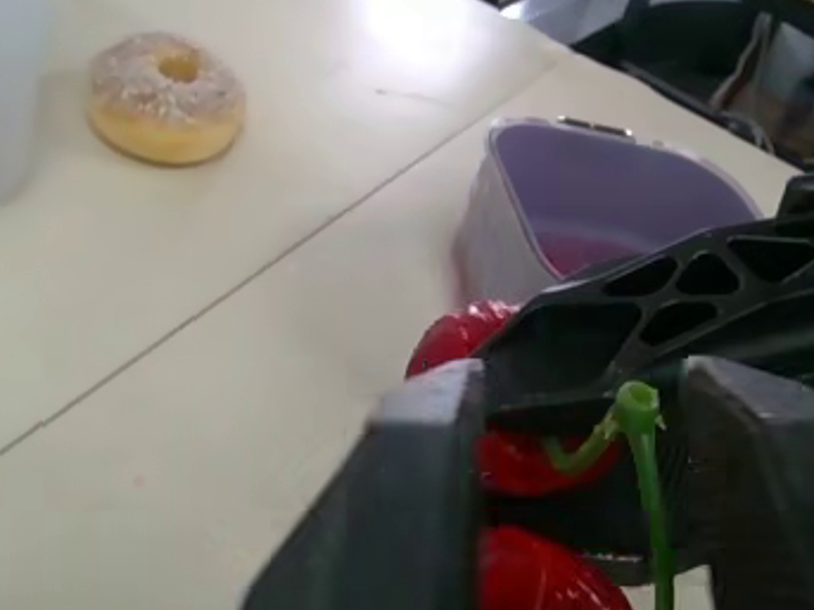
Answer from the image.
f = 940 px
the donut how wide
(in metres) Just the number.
0.073

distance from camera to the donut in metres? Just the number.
0.441

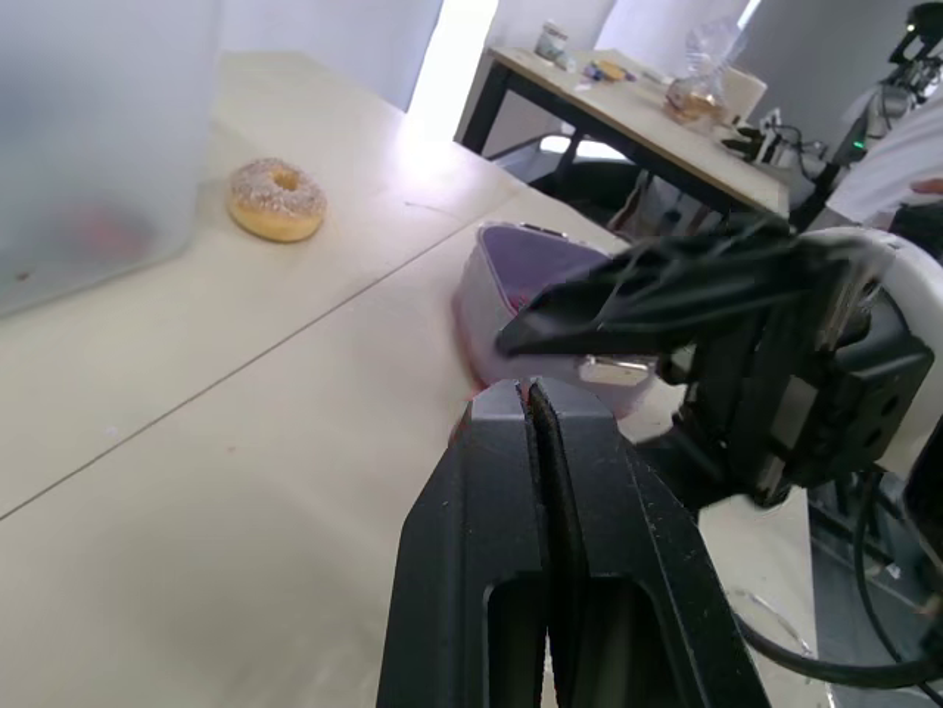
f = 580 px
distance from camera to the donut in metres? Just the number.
0.436

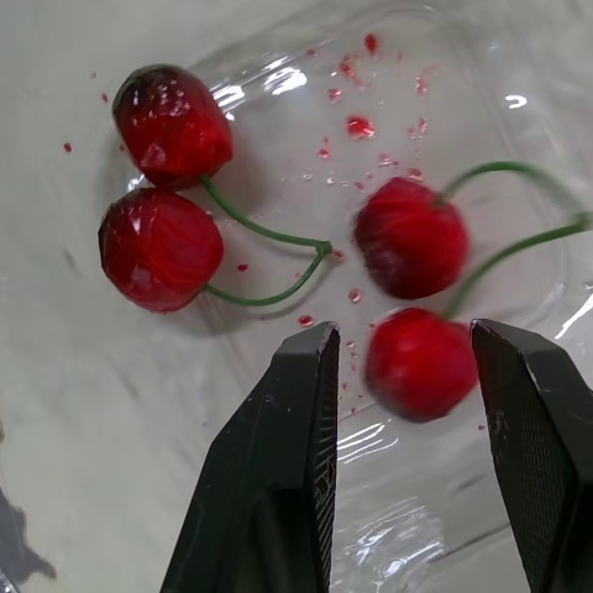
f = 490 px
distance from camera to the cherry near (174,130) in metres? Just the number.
0.121

